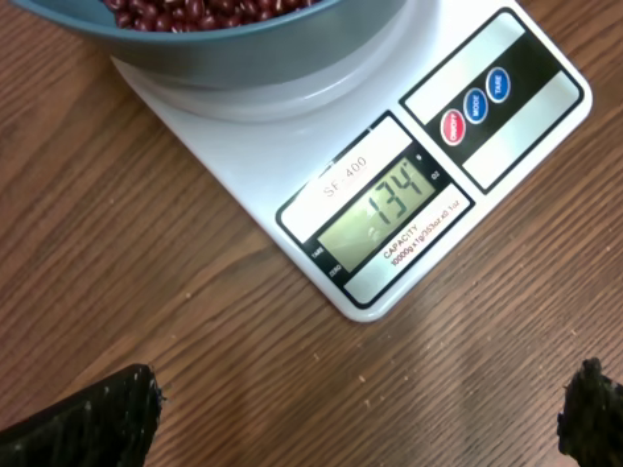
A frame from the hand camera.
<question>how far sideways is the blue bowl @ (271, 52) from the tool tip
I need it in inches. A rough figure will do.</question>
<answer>Left: 1 inch.</answer>
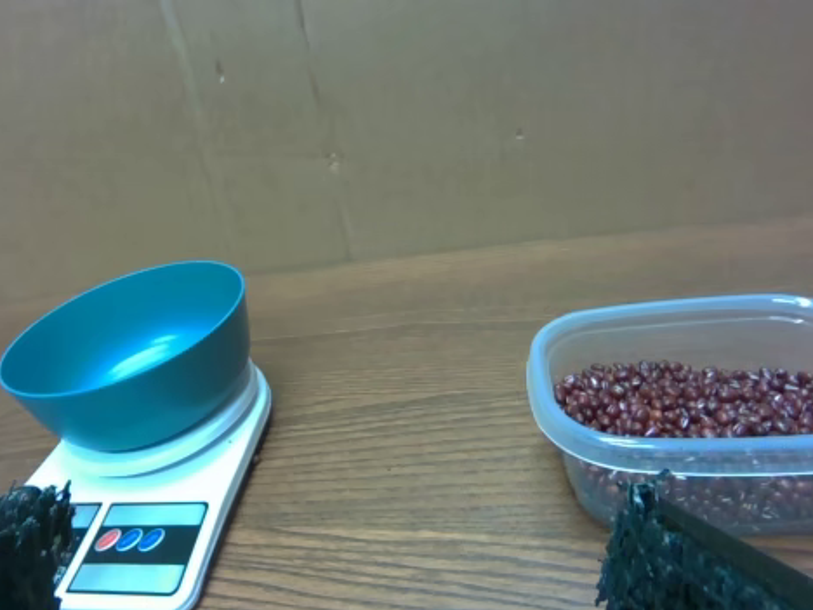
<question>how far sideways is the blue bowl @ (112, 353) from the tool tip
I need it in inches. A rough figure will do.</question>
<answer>Left: 7 inches.</answer>
